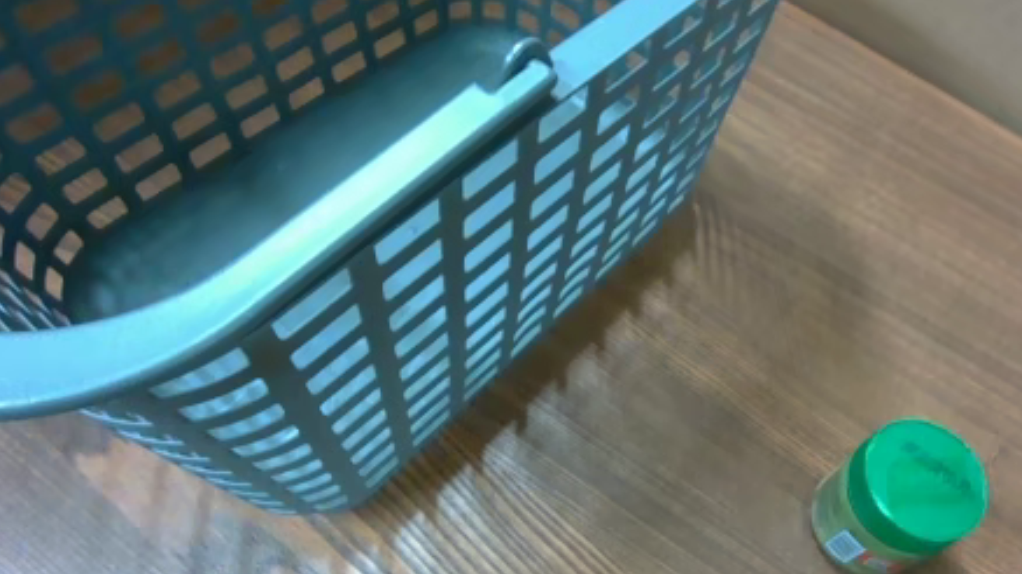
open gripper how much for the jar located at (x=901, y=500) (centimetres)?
Approximately 6.3 centimetres

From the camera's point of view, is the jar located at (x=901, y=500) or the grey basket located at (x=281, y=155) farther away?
The grey basket

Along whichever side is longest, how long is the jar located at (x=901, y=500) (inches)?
Approximately 3.8 inches

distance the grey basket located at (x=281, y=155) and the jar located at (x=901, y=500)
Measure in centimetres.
Approximately 44.2 centimetres

